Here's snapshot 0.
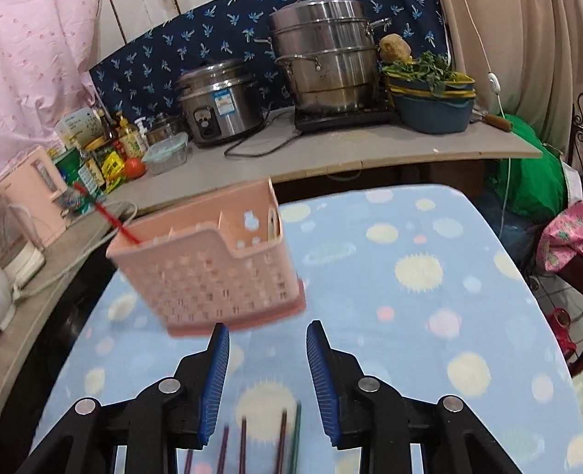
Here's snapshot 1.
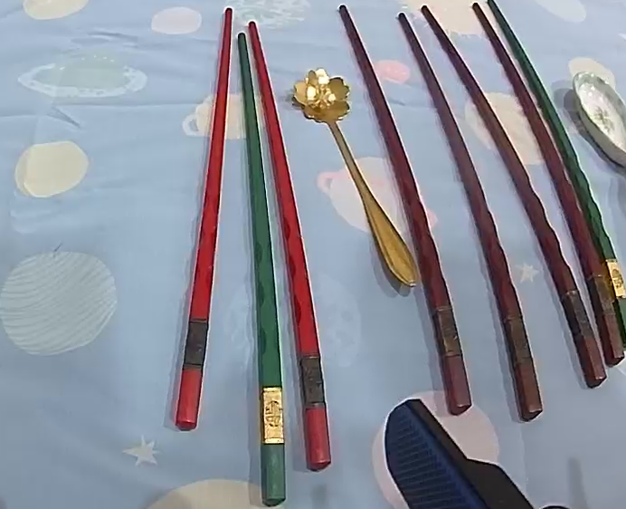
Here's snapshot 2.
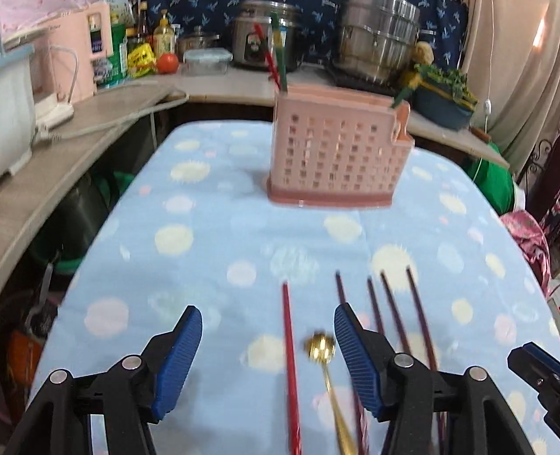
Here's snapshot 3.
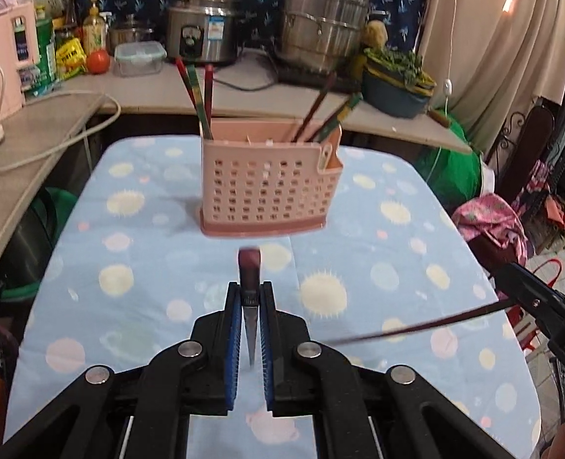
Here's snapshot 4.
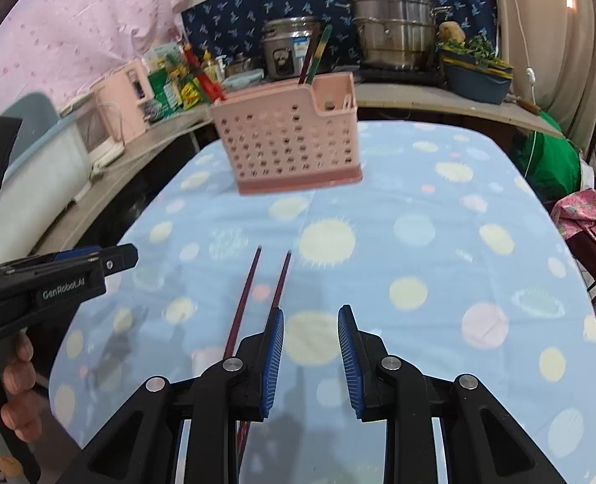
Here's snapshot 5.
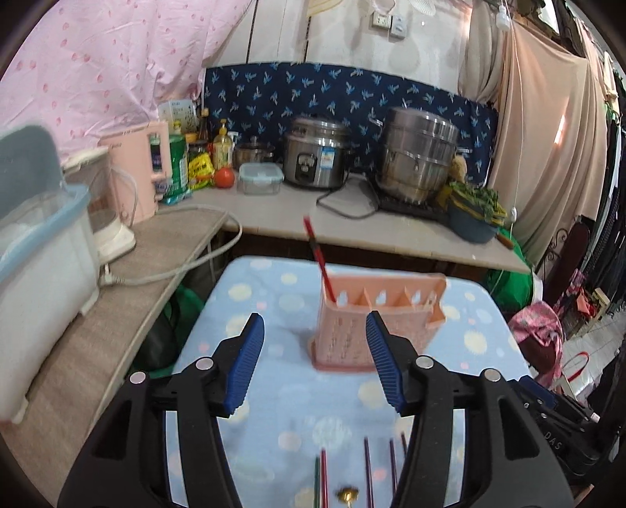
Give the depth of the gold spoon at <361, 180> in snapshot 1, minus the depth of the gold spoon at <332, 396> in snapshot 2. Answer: 5.9 cm
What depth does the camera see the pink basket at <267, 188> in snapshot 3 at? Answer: Roughly 36.9 cm
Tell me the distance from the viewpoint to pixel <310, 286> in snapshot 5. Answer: Roughly 49.6 cm
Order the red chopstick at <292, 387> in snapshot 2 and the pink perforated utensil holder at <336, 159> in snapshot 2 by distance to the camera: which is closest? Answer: The red chopstick
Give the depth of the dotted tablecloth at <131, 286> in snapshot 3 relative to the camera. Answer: Roughly 32.5 cm
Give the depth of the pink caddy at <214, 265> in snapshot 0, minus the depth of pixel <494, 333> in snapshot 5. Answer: -14.2 cm
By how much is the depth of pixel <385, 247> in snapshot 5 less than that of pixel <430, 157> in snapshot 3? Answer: 37.7 cm
